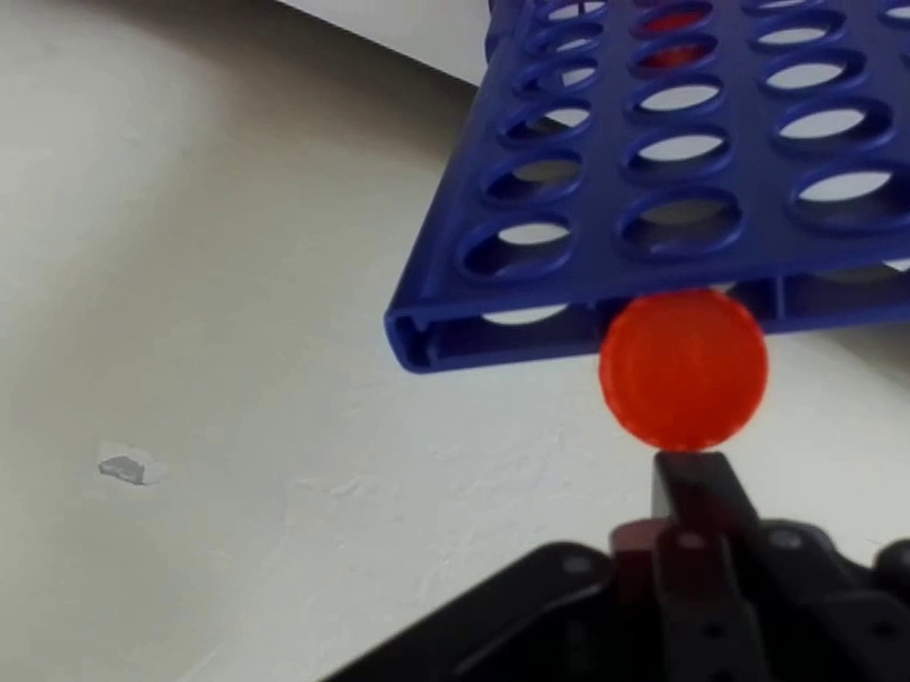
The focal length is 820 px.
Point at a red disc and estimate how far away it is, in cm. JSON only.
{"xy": [685, 348], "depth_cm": 15.0}
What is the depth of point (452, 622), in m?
0.106
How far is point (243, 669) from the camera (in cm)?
22.6
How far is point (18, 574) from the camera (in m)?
0.218
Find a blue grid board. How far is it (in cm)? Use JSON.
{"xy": [749, 146], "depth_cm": 18.4}
